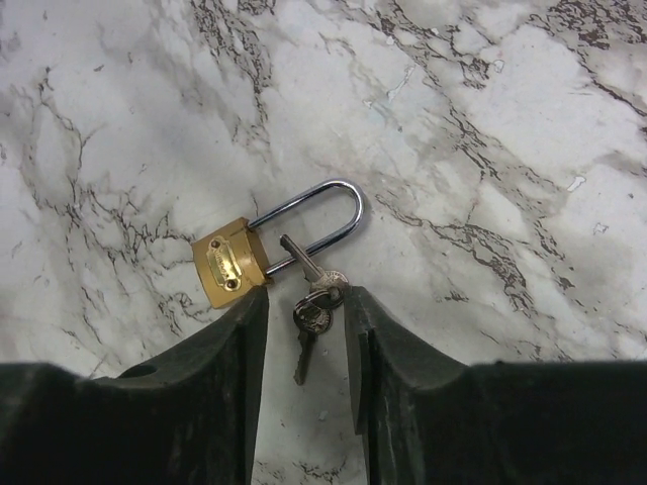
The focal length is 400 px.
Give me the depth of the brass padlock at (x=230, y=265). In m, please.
roughly 0.157 meters
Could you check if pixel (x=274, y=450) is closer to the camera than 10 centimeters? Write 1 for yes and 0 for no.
0
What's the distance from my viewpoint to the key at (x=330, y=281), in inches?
roughly 6.1 inches
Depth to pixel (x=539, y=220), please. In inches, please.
roughly 5.4 inches
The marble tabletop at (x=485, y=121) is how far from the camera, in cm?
roughly 14.7 centimeters
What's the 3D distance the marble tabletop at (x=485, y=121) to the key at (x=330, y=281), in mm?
roughly 83 millimeters
